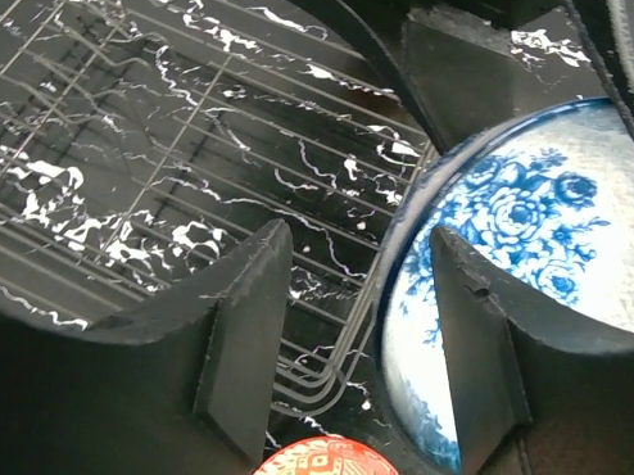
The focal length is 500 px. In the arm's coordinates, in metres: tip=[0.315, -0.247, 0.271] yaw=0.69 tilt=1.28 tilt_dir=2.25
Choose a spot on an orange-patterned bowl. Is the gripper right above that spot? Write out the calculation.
Orange-patterned bowl: at (322, 455)
Where the gripper would land: (355, 331)
Offset right in the image: about -0.019 m
Offset up in the image: about -0.079 m
Image right, in the arm's axes = (cos(yaw), sin(yaw)) = (cos(0.69), sin(0.69)) = (0.771, 0.637)
Image up, in the arm's axes = (-sin(yaw), cos(yaw)) = (-0.637, 0.771)
Move = offset right * image right + offset up * image up = -0.019 * (0.771, 0.637) + (-0.079) * (-0.637, 0.771) = (0.036, -0.073) m
New position = tip + move = (0.315, -0.247) + (0.036, -0.073) = (0.351, -0.320) m
Distance to move = sqrt(0.036^2 + (-0.073)^2) = 0.081 m
Lined up (within 0.02 m)? 0.081 >= 0.02, so no
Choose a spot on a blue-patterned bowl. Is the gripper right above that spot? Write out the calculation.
Blue-patterned bowl: at (553, 193)
Where the gripper would land: (355, 331)
Offset right in the image: about 0.056 m
Offset up in the image: about 0.012 m
Image right, in the arm's axes = (cos(yaw), sin(yaw)) = (cos(0.69), sin(0.69)) = (0.771, 0.637)
Image up, in the arm's axes = (-sin(yaw), cos(yaw)) = (-0.637, 0.771)
Move = offset right * image right + offset up * image up = 0.056 * (0.771, 0.637) + 0.012 * (-0.637, 0.771) = (0.036, 0.045) m
New position = tip + move = (0.315, -0.247) + (0.036, 0.045) = (0.351, -0.202) m
Distance to move = sqrt(0.036^2 + 0.045^2) = 0.058 m
Lined up (within 0.02 m)? 0.058 >= 0.02, so no
